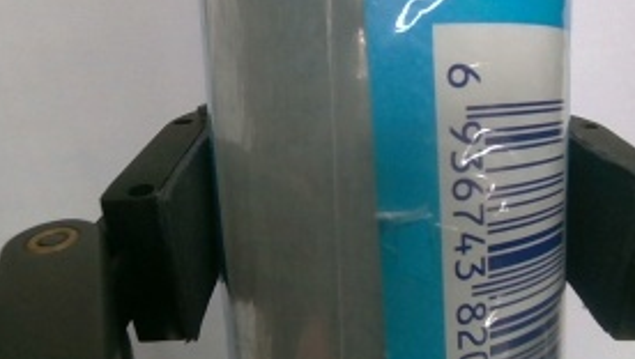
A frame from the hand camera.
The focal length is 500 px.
[request] is there a white barcode label here
Yes or no?
[reply] Yes.
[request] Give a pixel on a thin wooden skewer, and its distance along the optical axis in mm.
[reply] No thin wooden skewer in view.
[request] Which one is farther, camera-wise: the point at column 339, row 201 or the point at column 42, row 173?
[reply] The point at column 42, row 173.
[request] How far do you reckon the point at column 431, row 5 is from the point at column 406, row 268? I need it in mm.
[reply] 36 millimeters.
